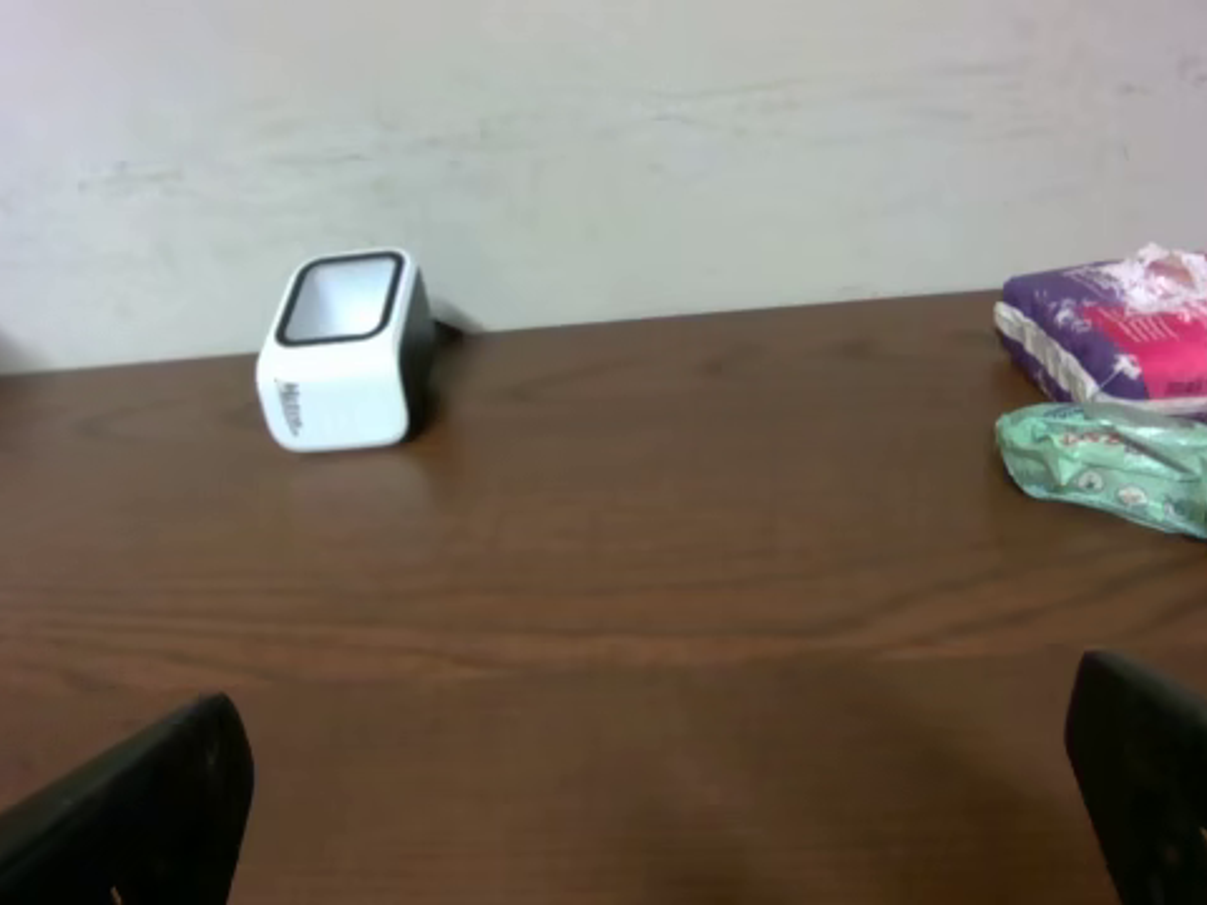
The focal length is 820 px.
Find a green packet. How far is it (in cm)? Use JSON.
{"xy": [1147, 466], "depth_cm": 35.0}
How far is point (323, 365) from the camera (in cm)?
47.6
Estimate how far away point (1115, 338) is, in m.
0.401
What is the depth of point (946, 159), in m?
0.550
